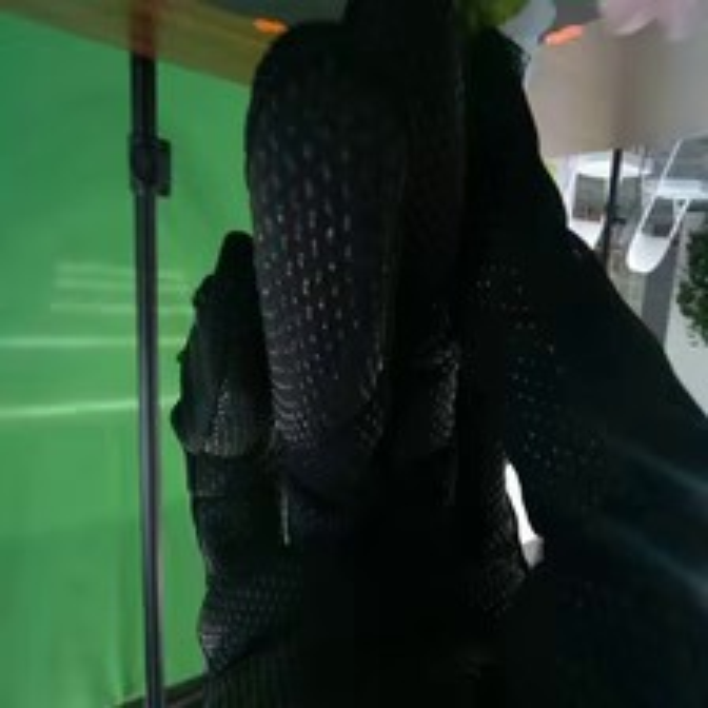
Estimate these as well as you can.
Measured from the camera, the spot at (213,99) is 107cm away.
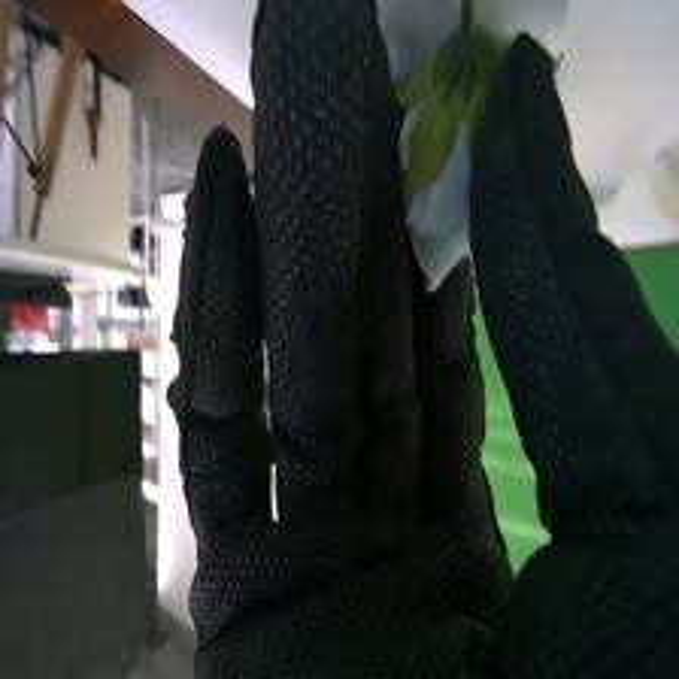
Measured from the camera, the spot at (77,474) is 64cm away.
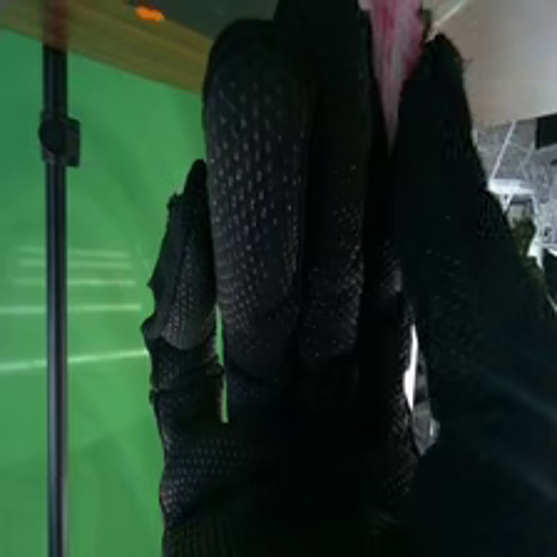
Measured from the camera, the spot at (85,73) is 97cm away.
